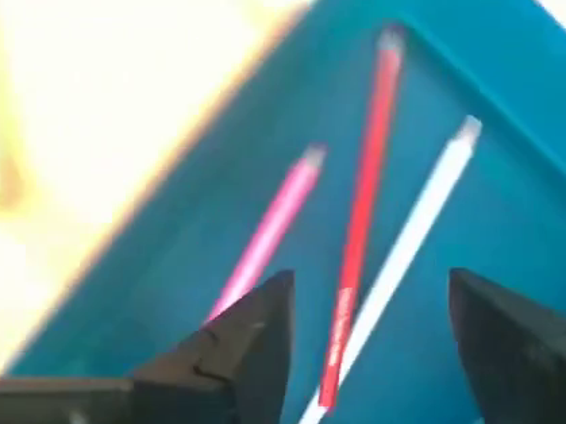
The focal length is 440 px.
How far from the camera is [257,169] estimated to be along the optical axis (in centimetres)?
20.3

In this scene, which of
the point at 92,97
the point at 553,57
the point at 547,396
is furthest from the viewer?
the point at 92,97

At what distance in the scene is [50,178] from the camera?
219mm

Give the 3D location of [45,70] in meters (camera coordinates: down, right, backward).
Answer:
(-0.064, -0.108, -0.211)

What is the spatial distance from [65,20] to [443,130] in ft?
0.577

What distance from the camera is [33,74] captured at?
21.2cm

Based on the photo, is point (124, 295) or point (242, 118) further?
point (124, 295)

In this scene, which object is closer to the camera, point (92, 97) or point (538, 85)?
point (538, 85)

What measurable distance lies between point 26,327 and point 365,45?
8.46 inches

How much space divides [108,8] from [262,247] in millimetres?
127

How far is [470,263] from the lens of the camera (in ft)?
0.642

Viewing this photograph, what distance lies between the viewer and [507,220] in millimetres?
190

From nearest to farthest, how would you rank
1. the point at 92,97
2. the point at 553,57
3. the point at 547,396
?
the point at 547,396 → the point at 553,57 → the point at 92,97

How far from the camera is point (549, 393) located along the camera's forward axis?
61 mm

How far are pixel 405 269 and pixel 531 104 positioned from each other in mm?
92

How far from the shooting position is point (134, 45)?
20.3 cm

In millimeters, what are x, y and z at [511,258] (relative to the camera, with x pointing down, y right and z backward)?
(22, 106, -193)

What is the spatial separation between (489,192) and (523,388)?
13.8cm

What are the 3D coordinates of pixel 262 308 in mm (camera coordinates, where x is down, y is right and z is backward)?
(18, -4, -83)

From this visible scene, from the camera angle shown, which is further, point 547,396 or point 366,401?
point 366,401

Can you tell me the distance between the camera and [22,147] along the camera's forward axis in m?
0.218

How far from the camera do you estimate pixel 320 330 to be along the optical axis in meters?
0.210
